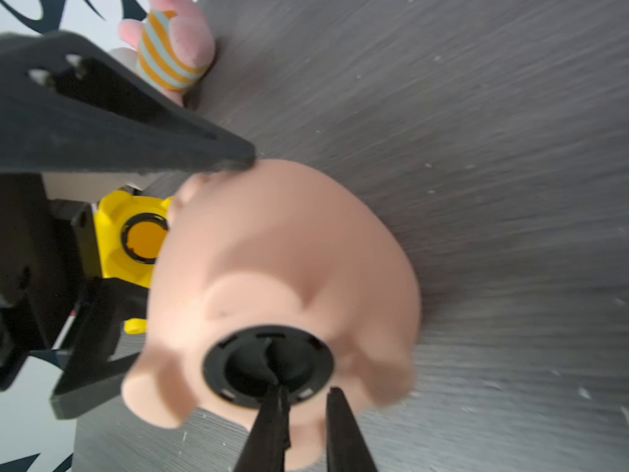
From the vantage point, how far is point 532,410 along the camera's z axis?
125mm

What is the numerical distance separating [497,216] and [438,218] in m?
0.03

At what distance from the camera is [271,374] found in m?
0.10

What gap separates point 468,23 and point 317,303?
16.7 centimetres

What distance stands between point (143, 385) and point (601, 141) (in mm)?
184

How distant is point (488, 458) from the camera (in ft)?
0.44

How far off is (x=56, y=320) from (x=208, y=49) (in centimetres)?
30.3

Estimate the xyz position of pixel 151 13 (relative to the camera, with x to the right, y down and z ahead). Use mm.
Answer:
(-175, -223, 323)

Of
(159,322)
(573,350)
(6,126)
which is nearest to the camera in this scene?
(6,126)

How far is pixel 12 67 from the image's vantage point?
0.07 meters

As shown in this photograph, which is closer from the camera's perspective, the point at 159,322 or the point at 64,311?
the point at 159,322

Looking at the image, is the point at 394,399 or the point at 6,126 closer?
the point at 6,126

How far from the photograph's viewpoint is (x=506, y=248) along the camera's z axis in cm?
13.7

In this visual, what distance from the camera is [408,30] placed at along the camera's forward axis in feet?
0.61

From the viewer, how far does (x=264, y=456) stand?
0.222 feet

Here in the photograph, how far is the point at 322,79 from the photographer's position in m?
0.23

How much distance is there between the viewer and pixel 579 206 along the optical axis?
0.12 m

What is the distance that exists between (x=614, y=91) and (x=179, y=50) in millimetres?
354

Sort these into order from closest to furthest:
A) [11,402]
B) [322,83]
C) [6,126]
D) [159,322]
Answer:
[6,126], [159,322], [322,83], [11,402]

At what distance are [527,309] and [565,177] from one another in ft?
0.18

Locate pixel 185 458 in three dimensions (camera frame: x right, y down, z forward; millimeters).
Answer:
(-124, 199, 301)

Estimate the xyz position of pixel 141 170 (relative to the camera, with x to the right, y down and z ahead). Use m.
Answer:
(-0.050, -0.018, 0.088)

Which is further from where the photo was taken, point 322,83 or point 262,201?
point 322,83
